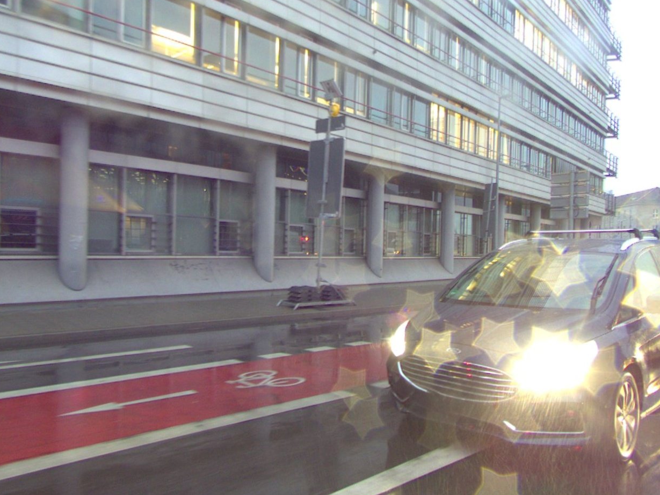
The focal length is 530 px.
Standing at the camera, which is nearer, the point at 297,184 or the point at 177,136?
the point at 177,136

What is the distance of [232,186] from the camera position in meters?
16.0

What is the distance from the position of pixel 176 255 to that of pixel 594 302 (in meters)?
11.1

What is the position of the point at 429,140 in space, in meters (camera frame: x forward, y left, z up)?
(22.22, -3.91, 4.14)

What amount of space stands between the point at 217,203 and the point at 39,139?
5.22 metres

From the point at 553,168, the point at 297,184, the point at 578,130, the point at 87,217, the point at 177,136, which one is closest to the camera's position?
the point at 87,217

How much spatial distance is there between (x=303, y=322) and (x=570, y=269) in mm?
7181

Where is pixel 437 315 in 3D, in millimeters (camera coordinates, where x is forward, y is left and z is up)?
(4845, -923, -571)

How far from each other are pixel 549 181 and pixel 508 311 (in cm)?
3160

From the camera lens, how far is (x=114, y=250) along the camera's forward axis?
502 inches

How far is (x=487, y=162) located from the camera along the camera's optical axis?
26974 mm

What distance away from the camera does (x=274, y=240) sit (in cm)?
1585

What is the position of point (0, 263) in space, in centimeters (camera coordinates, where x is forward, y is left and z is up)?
(1043, 695, -33)

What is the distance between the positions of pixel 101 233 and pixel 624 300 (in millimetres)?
11173

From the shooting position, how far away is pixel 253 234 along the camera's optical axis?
53.7 feet

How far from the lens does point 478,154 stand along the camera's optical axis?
25.8m

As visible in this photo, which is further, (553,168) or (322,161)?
(553,168)

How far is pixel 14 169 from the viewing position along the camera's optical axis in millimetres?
11084

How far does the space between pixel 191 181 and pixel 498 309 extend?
38.2 ft

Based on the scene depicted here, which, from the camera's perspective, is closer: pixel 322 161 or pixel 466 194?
pixel 322 161

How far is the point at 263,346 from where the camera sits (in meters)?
15.5

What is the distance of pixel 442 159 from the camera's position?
23098 mm

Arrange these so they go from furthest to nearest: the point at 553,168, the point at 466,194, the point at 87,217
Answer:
the point at 553,168 → the point at 466,194 → the point at 87,217
